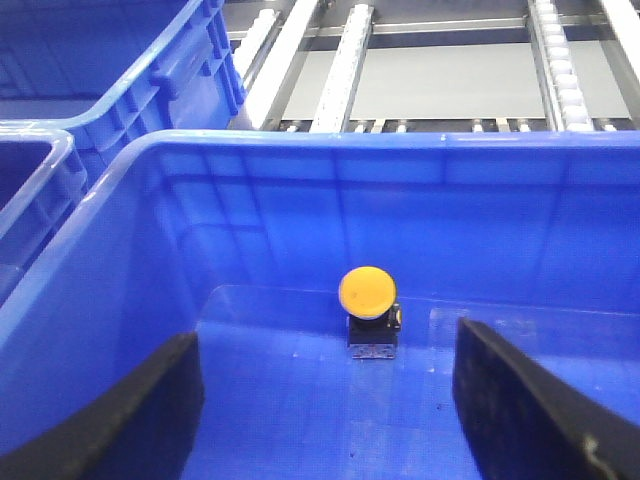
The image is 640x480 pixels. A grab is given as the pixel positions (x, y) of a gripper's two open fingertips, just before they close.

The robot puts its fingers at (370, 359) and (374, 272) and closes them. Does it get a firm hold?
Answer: No

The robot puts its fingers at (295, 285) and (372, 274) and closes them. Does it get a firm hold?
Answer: No

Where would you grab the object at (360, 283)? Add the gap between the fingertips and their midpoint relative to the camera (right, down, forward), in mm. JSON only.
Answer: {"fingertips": [[328, 317], [411, 308]], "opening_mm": 59, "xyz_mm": [38, 60, 350]}

